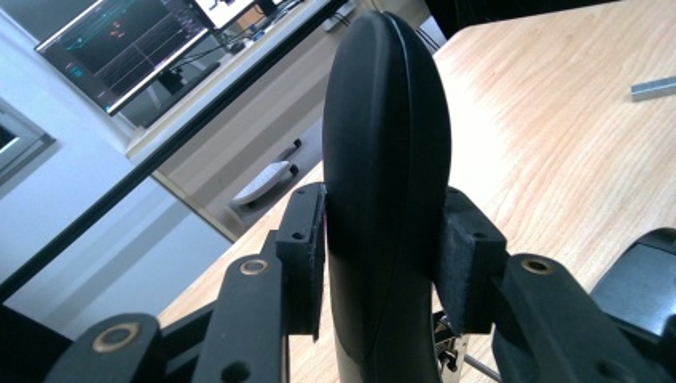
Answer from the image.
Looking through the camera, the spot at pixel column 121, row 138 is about 1.47 m away.
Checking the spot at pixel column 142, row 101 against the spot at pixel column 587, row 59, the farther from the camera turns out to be the spot at pixel column 142, row 101.
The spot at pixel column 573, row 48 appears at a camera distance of 0.42 m.
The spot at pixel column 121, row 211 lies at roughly 1.30 m from the camera.
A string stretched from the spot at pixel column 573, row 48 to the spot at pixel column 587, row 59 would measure 0.04 m.
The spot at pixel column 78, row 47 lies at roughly 1.50 m from the camera.
